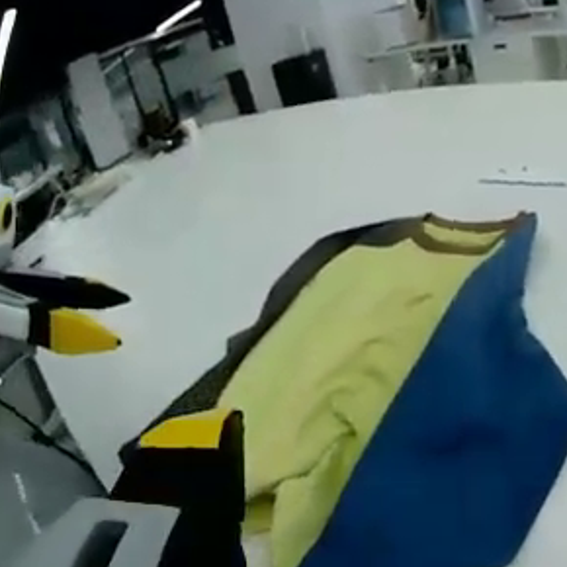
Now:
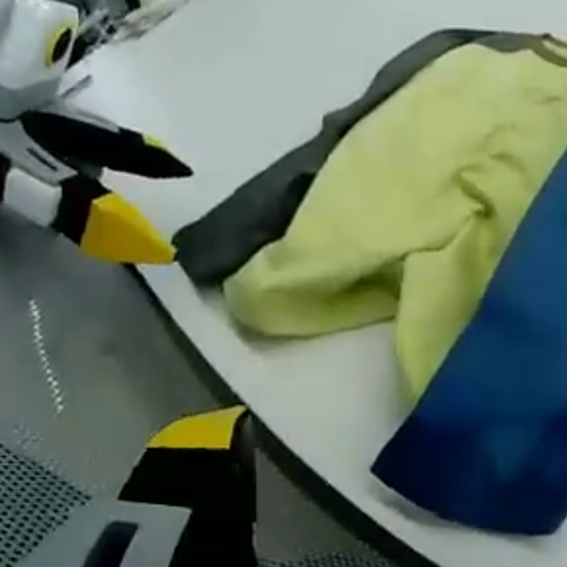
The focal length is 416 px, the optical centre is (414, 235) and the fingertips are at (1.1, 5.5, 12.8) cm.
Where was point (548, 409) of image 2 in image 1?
out of view
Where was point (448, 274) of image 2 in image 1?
[310, 496]
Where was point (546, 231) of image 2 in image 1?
[391, 451]
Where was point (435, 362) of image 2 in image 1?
[299, 563]
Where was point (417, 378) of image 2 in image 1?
out of view
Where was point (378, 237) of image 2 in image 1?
[259, 466]
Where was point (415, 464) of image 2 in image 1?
out of view
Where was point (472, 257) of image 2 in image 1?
[333, 477]
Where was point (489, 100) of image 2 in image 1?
[363, 311]
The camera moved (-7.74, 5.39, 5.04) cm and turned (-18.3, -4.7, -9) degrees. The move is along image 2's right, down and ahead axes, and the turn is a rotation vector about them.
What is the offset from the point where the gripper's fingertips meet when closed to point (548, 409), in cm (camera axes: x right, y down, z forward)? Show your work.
In image 1: out of view, so can't triangulate
Estimated depth ≈ 14.3 cm
Right of the camera ≈ 5.1 cm
Down from the camera ≈ 6.7 cm
Offset = (right, down, depth) - fingertips = (5.1, 6.7, 14.3) - (1.1, 5.5, 12.8) = (4.0, 1.2, 1.5) cm
Would the fingertips close on that exact spot? no
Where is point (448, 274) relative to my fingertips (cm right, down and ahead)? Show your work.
In image 1: (310, 496)
Lens distortion: too large to triangulate
Estimated depth ≈ 20.1 cm
Right of the camera = (x - centre x) * depth / focal length = (448 - 414) * 20.1 / 416 = 1.6 cm
Down from the camera = (y - centre y) * depth / focal length = (274 - 235) * 20.1 / 416 = 1.9 cm
Offset = (right, down, depth) - fingertips = (1.6, 1.9, 20.1) - (1.1, 5.5, 12.8) = (0.5, -3.6, 7.3) cm
Would the fingertips close on that exact spot? no
